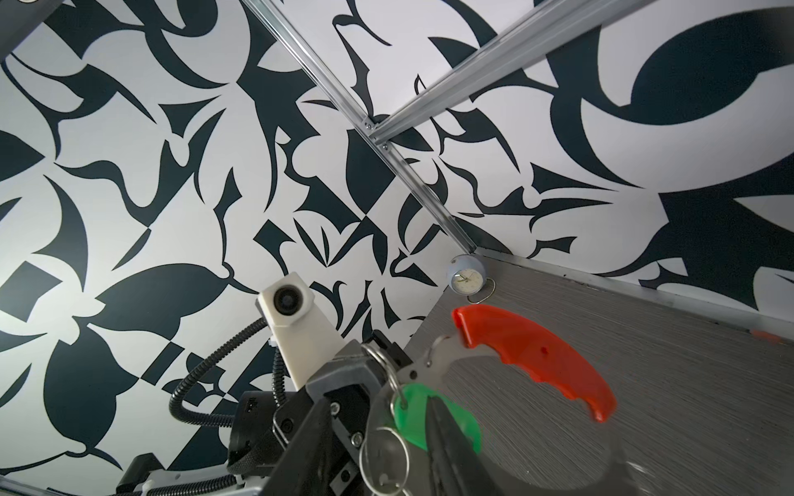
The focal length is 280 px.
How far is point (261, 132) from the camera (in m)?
0.617
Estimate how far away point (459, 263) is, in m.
0.636
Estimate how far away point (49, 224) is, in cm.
51.4
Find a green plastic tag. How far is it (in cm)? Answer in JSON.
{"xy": [409, 417], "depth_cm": 11.9}
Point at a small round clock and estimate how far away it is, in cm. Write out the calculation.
Position in the image: (467, 276)
Edge pixels: (453, 290), (484, 267)
Size in pixels = √((484 − 453)² + (290 − 267)²) = 39 px
Physical size ≈ 8.8 cm
Depth = focal length × physical size / size in pixels = 280 × 8.8 / 39 = 63.2 cm
